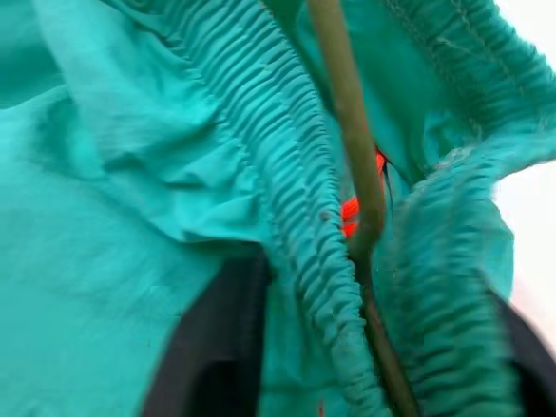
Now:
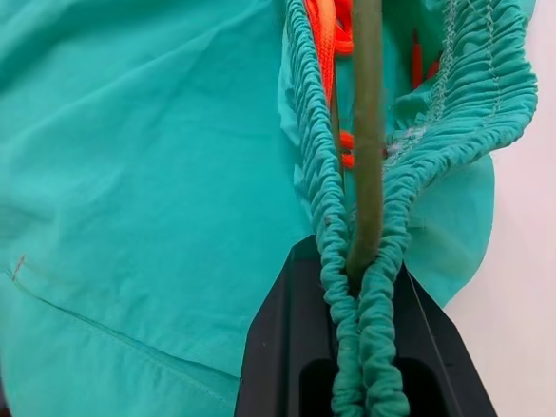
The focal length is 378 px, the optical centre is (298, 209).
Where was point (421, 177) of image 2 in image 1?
moved
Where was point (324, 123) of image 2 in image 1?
moved
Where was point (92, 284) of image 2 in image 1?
out of view
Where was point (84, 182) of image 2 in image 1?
out of view
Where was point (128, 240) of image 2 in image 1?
out of view
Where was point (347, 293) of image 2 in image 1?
on the gripper
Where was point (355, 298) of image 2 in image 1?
on the gripper
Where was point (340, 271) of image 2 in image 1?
on the gripper
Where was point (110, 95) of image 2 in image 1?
out of view
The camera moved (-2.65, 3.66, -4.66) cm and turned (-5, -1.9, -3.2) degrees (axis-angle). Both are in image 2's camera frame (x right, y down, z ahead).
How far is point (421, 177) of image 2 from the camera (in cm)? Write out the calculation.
Same point in image 1: it moved, so can't triangulate
Estimated depth ≈ 7.1 cm
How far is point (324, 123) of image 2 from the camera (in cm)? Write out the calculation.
Same point in image 1: it moved, so can't triangulate
Estimated depth ≈ 8.0 cm
